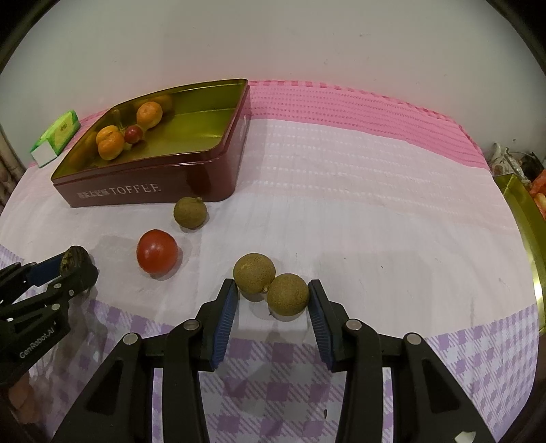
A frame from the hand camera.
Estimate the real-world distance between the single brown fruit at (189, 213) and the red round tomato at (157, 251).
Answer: ~37 mm.
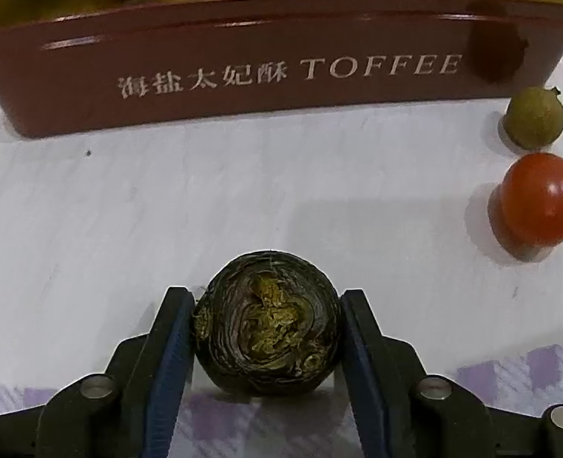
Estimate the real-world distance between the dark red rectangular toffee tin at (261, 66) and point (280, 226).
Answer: ~52 mm.
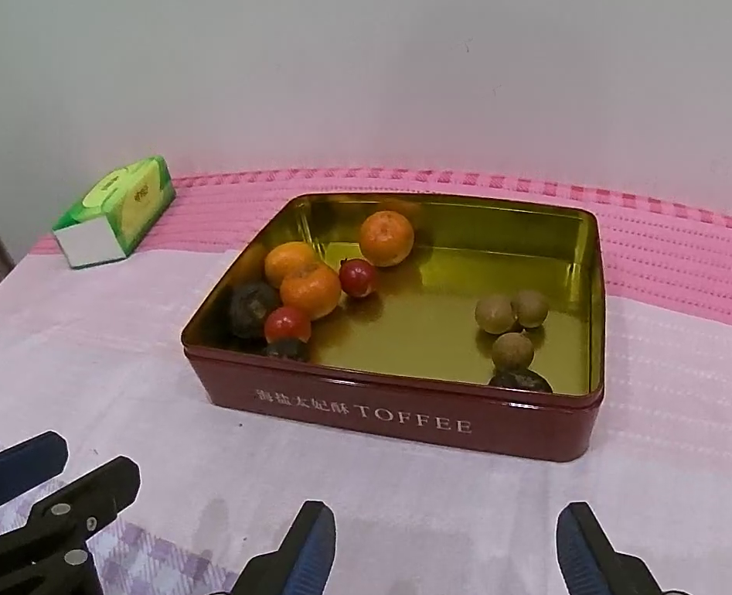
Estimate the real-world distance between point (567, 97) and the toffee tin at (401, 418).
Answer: ~329 mm.
